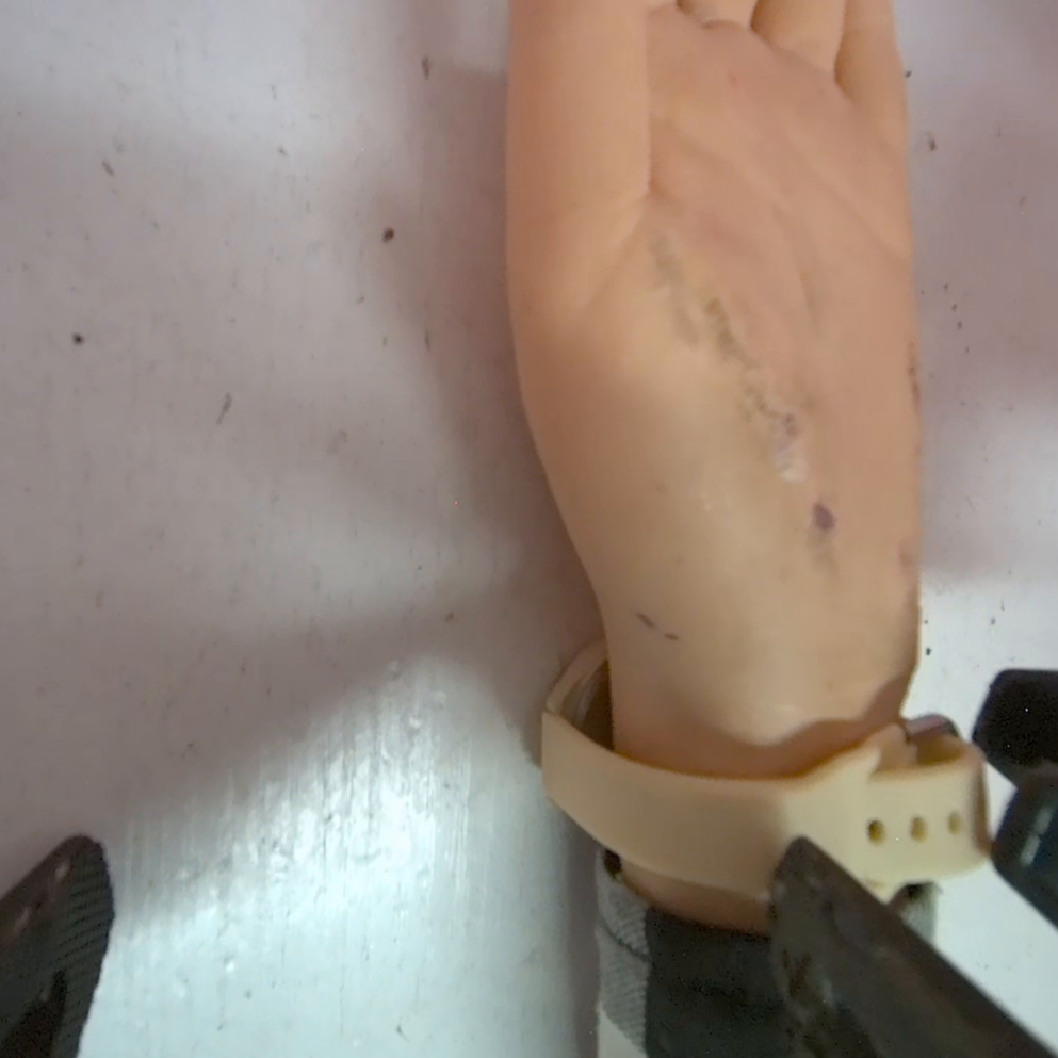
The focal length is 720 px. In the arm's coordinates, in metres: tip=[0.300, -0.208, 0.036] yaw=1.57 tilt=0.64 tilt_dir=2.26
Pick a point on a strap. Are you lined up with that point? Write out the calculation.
Strap: at (889, 807)
Where the gripper would land if it went straight down: (354, 800)
Gap right in the picture ≈ 0.064 m
Gap up in the picture ≈ 0.003 m
Picture right, in the arm's axes = (cos(yaw), sin(yaw)) = (cos(1.57), sin(1.57)) = (0.001, 1.000)
Picture up, in the arm's axes = (-sin(yaw), cos(yaw)) = (-1.000, 0.001)
Move = gap right × picture right + gap up × picture up = 0.064 × (0.001, 1.000) + 0.003 × (-1.000, 0.001) = (-0.003, 0.064) m
Target = tip + move = (0.300, -0.208) + (-0.003, 0.064) = (0.297, -0.144) m
Length of the move = √((-0.003)² + 0.064²) = 0.064 m
Lined up (within 0.02 m)? 0.064 ≥ 0.02, so no
